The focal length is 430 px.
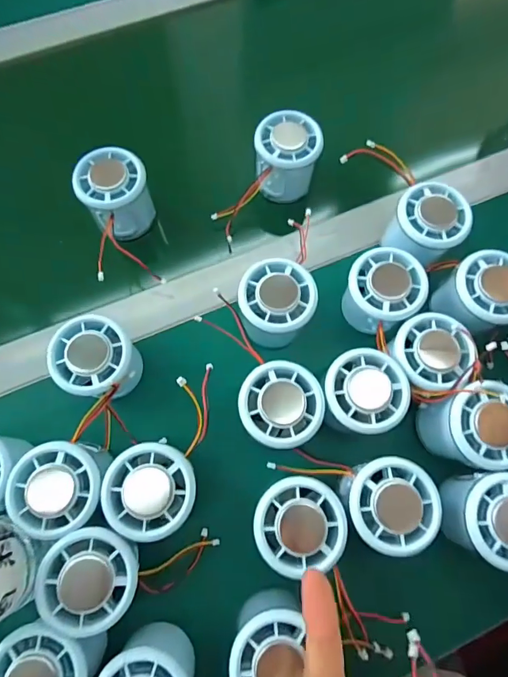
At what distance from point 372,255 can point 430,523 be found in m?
0.19

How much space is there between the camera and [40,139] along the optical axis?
1078mm

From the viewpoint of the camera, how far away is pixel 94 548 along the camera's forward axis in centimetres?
26.1

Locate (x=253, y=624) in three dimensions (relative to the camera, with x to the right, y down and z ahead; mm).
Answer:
(0, 167, 253)

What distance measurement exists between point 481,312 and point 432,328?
0.124 feet

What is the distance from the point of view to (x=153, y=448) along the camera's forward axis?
0.909ft

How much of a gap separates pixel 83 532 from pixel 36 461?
53mm

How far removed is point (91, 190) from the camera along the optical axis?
33.4 centimetres

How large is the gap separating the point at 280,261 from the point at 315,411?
0.11 meters

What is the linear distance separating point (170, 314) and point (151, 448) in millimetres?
120

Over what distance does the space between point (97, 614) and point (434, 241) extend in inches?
13.37

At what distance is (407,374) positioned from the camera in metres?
0.30

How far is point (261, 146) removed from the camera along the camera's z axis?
35.4 centimetres

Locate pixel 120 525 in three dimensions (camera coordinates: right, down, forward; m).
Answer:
(-0.082, 0.114, 0.261)

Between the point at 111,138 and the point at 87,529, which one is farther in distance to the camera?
the point at 111,138

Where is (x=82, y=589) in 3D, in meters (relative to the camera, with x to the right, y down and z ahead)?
(-0.099, 0.145, 0.250)

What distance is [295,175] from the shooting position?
0.39 meters

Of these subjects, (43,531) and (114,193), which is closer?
(43,531)

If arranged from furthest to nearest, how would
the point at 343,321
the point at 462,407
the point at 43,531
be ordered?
the point at 343,321
the point at 462,407
the point at 43,531

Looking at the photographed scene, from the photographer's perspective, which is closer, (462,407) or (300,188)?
(462,407)

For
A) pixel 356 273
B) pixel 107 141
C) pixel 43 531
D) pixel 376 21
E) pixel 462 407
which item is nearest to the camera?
pixel 43 531

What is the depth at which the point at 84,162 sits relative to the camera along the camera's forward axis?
13.36 inches

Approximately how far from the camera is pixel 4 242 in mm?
1086
